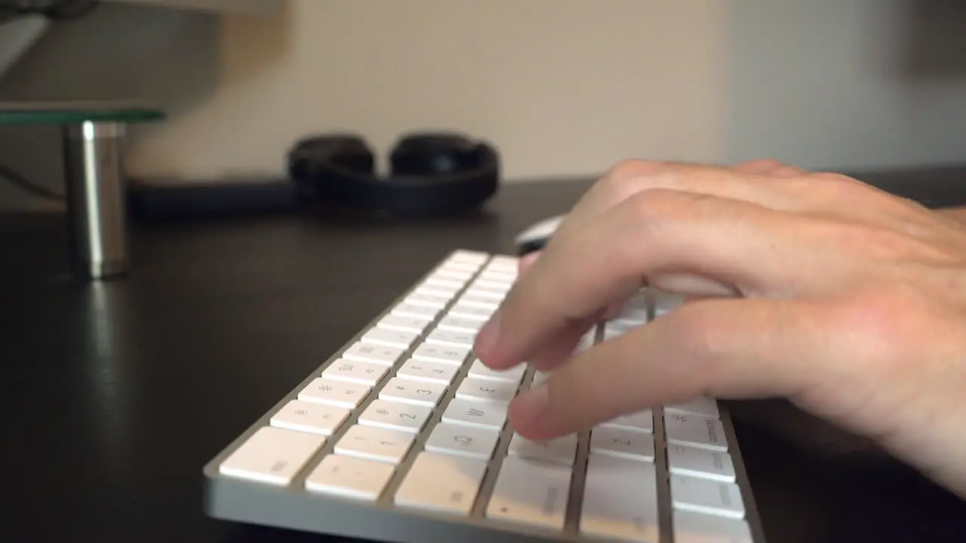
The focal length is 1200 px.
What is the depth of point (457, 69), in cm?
116.1
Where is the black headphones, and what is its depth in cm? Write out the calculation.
Position in the image: (407, 179)
Edges: (288, 169), (499, 175)
Size in pixels = √((499 - 288)² + (175 - 169)²) = 211 px
Physical size ≈ 17.8 cm
Depth = focal length · physical size / size in pixels = 1200 · 17.8 / 211 = 101.2 cm
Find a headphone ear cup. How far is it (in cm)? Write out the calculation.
Position in the image: (433, 154)
Edges: (389, 157), (481, 150)
Size in pixels = √((481 - 389)² + (157 - 150)²) = 92 px
Physical size ≈ 8.0 cm
Depth = focal length · physical size / size in pixels = 1200 · 8.0 / 92 = 104.3 cm
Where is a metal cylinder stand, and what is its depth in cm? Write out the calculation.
Position in the image: (96, 198)
Edges: (92, 123), (102, 277)
Size in pixels = √((102 - 92)² + (277 - 123)²) = 154 px
Physical size ≈ 9.5 cm
Depth = focal length · physical size / size in pixels = 1200 · 9.5 / 154 = 74.0 cm
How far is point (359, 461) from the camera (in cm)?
45.8
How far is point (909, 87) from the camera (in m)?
1.23
